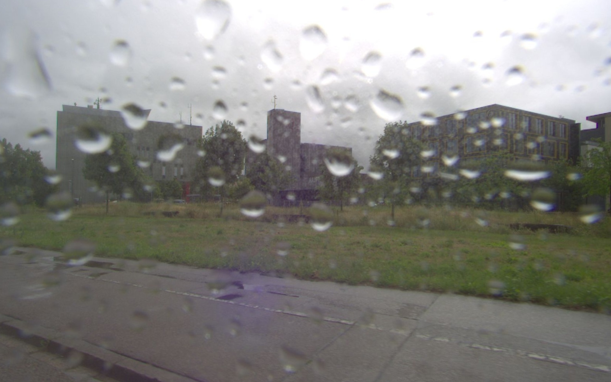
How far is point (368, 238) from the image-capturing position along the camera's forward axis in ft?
47.9

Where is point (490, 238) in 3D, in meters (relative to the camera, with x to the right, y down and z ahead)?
(7.01, 1.75, 15.03)

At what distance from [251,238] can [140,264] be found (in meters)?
4.75

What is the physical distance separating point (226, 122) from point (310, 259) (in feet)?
63.4

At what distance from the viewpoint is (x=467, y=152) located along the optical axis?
64028 mm

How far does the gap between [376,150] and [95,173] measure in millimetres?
22667

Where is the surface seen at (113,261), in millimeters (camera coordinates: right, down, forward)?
(-4409, 1556, 8543)

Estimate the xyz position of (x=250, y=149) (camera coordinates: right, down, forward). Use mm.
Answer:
(-4012, -2881, 27466)

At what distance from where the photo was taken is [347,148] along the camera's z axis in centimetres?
3829

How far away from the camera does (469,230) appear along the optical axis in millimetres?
18610

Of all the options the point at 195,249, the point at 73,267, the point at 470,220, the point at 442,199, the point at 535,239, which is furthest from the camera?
the point at 442,199

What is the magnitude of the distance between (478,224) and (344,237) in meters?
10.6

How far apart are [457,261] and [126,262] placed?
754 cm

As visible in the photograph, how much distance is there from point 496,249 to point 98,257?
10.9 m

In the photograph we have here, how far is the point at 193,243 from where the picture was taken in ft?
37.4

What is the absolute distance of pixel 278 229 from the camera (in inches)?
712

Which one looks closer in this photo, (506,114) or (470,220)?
(470,220)

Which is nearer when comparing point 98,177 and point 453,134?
point 98,177

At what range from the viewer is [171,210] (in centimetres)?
3049

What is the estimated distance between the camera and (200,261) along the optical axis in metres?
8.20

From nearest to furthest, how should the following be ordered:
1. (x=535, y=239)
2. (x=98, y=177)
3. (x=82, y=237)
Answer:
(x=82, y=237)
(x=535, y=239)
(x=98, y=177)

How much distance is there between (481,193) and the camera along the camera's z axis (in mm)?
38567

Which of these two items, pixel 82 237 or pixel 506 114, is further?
pixel 506 114
